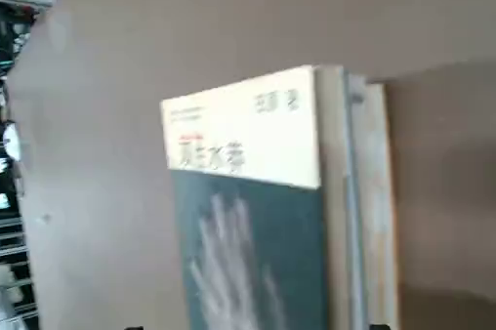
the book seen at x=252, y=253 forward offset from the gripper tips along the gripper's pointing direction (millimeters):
61
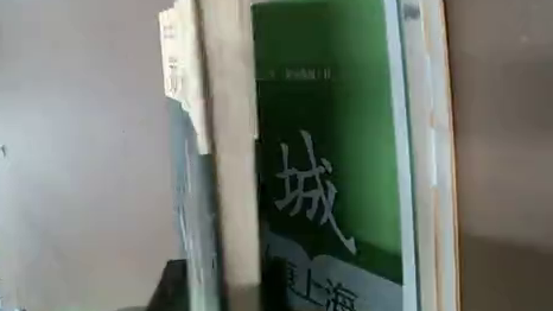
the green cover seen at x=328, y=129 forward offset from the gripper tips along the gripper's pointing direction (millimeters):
38
